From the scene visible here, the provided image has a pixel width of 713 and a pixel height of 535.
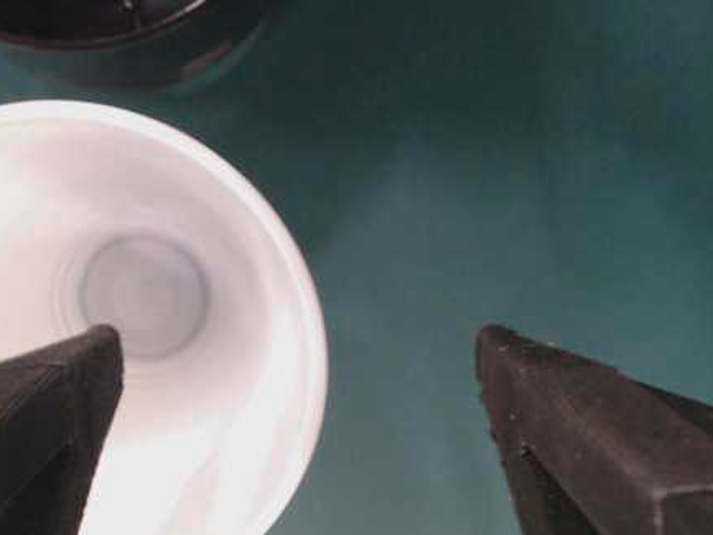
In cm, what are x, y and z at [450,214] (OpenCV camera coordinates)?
(2.0, -1.1, 23.5)

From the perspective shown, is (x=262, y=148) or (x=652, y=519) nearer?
(x=652, y=519)

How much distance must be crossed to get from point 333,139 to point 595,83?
0.057 m

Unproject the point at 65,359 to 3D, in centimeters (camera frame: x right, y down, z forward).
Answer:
(-3.4, 1.1, 12.5)

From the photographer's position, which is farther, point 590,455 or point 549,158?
point 549,158

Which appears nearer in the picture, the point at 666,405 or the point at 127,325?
the point at 666,405

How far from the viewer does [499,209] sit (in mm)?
235

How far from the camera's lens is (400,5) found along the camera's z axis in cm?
23.1

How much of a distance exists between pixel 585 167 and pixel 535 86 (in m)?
0.020

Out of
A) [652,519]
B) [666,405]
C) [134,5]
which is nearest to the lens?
[652,519]

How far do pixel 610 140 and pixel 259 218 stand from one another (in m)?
0.101

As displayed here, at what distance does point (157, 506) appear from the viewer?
184 millimetres

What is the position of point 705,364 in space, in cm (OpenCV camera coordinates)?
(7.7, 2.2, 23.9)

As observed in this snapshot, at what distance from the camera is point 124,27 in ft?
0.743

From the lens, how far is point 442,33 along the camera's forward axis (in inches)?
9.11

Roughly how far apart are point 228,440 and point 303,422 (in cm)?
3.1

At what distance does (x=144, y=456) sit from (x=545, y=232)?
0.099 meters

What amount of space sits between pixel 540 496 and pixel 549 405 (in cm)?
1.8

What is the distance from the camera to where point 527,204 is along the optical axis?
235mm

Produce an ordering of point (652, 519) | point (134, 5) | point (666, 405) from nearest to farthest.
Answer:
point (652, 519) → point (666, 405) → point (134, 5)

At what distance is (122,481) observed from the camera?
0.193 m

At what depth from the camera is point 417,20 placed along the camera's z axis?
0.231 metres

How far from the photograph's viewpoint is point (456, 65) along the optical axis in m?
0.232
